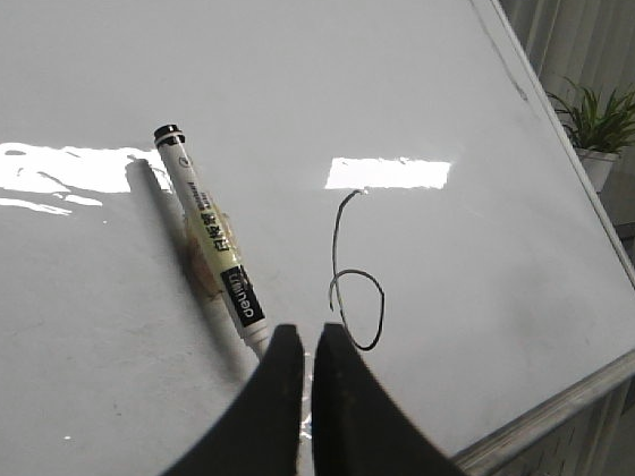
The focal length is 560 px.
The distance from the camera to pixel (142, 245) is 0.272 meters.
Pixel (519, 312) sits 0.453 meters from the camera.
Checking pixel (103, 47) against pixel (336, 422), the farther from the camera turns out to be pixel (103, 47).
Measured from the camera, pixel (40, 6) is 0.284 meters away.
Pixel (267, 193) is at a depth of 0.334 meters.
